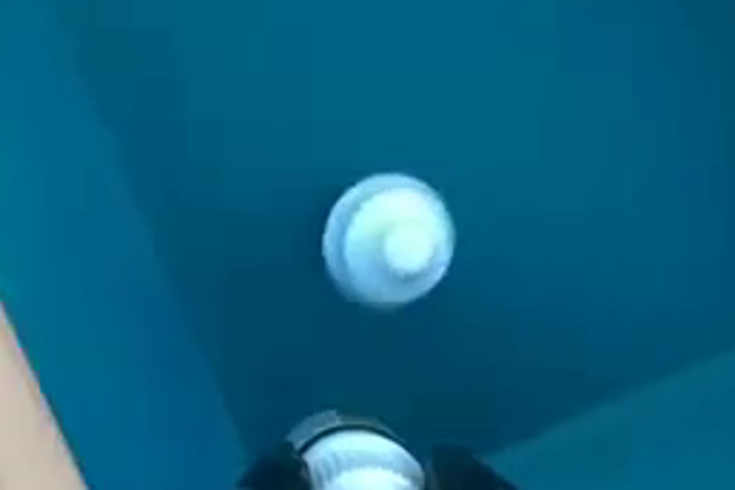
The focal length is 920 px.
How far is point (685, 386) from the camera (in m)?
0.161
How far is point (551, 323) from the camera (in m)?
0.160
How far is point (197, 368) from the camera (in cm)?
16.0
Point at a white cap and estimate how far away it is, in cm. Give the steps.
Position in the image: (391, 240)
Endpoints: (323, 240), (454, 240)
Size in pixels = 454 - 323 = 131 px
True size ~ 2.0 cm
Depth = focal length * true size / size in pixels = 920 * 2.0 / 131 = 14.0 cm
